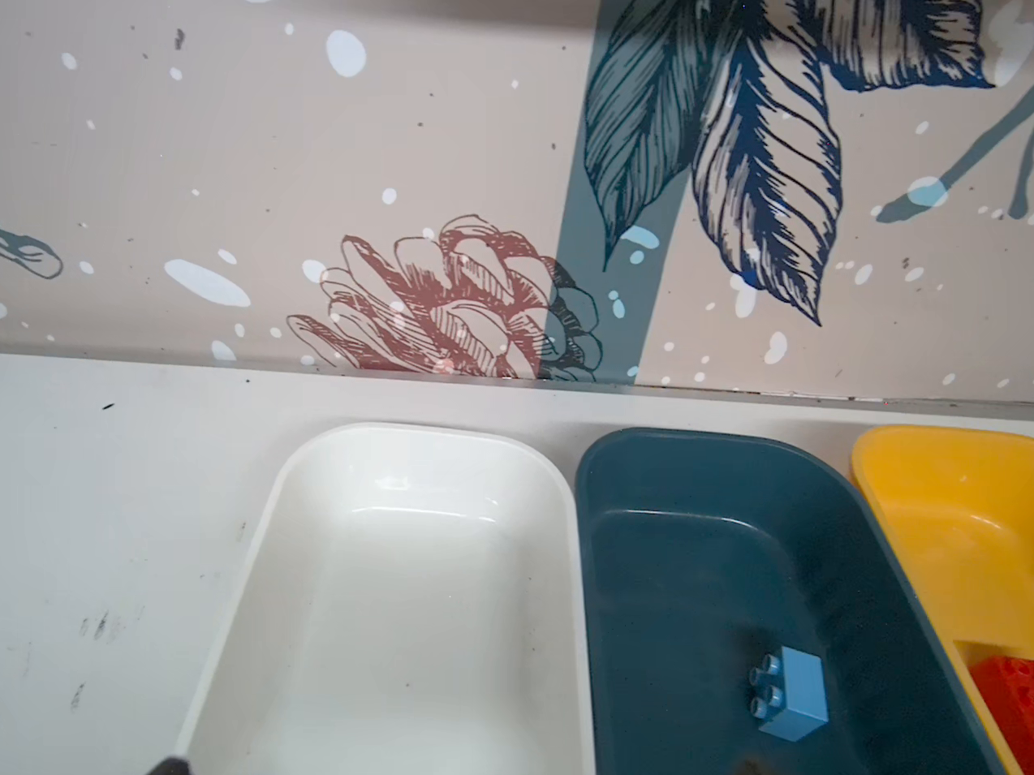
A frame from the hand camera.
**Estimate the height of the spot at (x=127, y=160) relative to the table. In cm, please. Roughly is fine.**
13 cm

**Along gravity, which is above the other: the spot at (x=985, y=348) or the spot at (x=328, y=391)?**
the spot at (x=985, y=348)

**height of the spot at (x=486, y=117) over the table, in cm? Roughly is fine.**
17 cm

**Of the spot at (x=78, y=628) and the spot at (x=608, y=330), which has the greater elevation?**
the spot at (x=608, y=330)

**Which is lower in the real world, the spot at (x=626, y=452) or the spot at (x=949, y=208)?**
the spot at (x=626, y=452)

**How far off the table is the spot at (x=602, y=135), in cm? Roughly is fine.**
16 cm

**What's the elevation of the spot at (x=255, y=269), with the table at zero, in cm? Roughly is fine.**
6 cm

